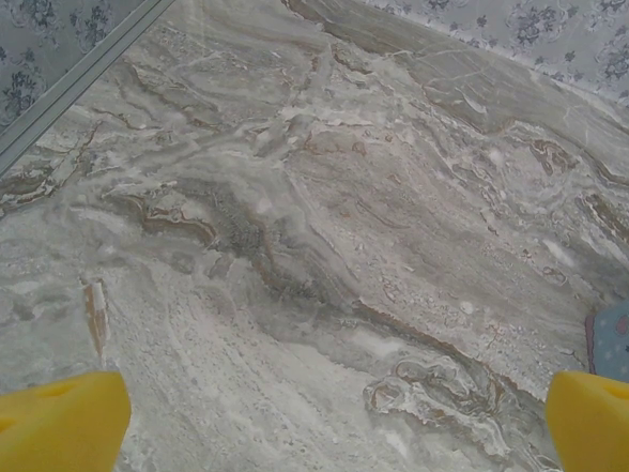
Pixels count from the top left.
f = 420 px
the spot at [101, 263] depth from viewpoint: 0.28 meters
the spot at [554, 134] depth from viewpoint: 0.44 meters
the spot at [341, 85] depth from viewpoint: 0.42 meters
